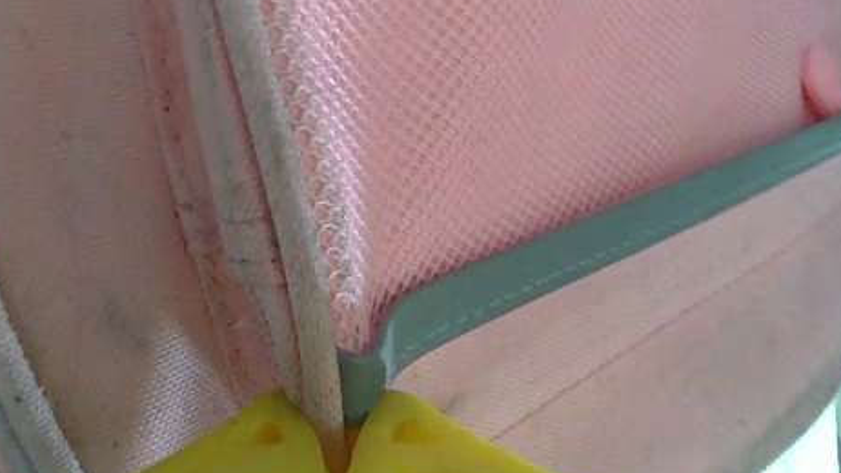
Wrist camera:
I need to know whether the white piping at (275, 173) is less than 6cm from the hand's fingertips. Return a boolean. true
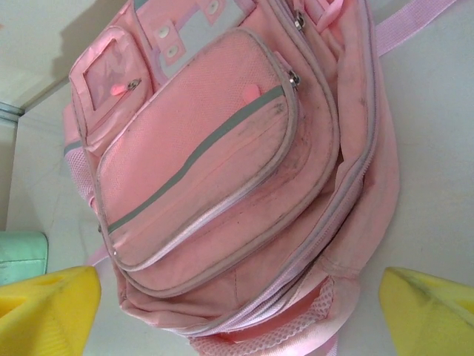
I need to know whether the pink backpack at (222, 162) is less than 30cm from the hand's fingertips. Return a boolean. true
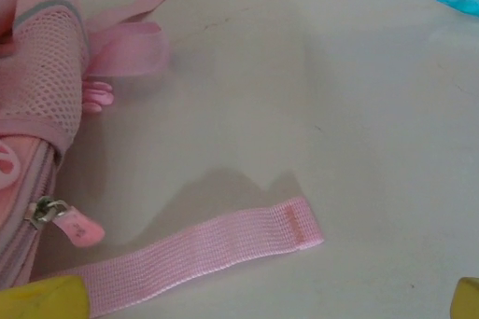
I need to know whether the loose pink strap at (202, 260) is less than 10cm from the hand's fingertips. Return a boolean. true
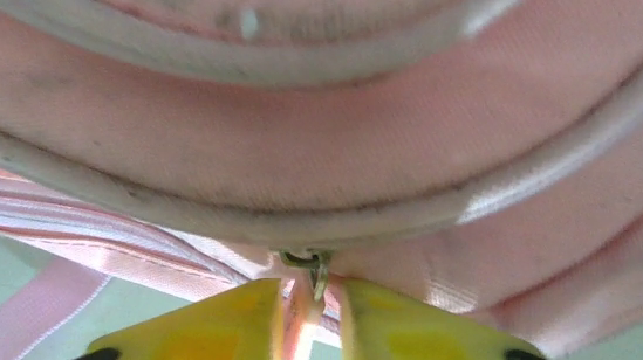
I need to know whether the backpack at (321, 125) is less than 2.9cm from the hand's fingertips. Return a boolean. false
